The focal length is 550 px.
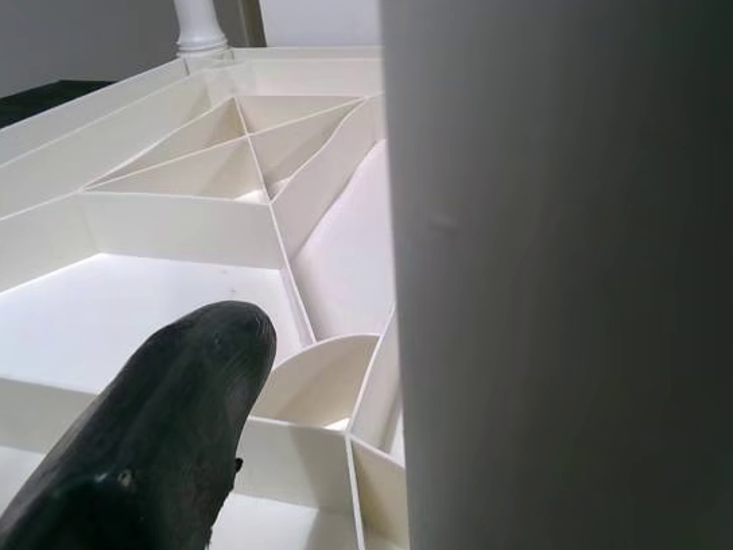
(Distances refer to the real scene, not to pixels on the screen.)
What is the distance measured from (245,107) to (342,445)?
41.2 centimetres

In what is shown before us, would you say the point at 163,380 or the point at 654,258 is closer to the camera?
the point at 654,258

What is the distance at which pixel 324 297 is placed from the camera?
241 mm

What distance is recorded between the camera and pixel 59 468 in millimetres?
60

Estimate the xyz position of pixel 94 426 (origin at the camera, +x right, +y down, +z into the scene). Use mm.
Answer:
(-31, 17, 63)

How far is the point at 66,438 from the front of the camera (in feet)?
0.21

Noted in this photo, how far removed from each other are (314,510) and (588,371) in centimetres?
10.9

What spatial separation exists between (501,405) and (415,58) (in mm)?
35

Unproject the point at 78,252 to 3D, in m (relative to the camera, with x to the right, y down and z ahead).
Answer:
(-0.150, -0.012, 0.290)

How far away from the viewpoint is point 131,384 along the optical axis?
6.8cm

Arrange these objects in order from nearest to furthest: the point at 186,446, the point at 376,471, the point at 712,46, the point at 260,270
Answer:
the point at 712,46, the point at 186,446, the point at 376,471, the point at 260,270

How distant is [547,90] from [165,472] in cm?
5.6

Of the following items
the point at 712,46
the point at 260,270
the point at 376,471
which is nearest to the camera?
the point at 712,46

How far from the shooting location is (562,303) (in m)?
0.05

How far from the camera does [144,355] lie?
74 millimetres

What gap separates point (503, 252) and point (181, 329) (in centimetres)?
5.1

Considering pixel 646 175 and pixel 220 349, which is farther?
pixel 220 349

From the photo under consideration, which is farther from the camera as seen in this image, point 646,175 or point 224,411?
point 224,411

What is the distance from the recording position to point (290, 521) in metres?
0.14

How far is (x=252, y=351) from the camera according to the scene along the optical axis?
8.5 cm

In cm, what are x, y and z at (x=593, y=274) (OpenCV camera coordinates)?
(2.0, 0.0, 4.8)

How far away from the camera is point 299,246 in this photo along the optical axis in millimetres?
283
